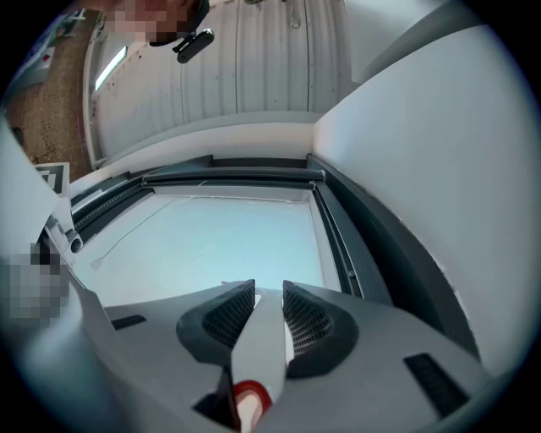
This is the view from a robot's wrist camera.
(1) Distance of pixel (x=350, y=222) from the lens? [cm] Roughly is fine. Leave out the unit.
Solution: 18
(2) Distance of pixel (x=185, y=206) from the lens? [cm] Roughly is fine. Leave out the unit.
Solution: 43
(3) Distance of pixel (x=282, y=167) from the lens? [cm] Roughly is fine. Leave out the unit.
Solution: 103
